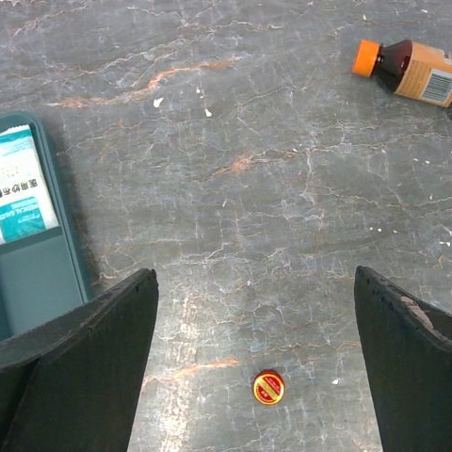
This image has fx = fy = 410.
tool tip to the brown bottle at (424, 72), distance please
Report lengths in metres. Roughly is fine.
About 0.27m.
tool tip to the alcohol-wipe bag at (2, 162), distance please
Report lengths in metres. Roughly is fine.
About 0.31m.
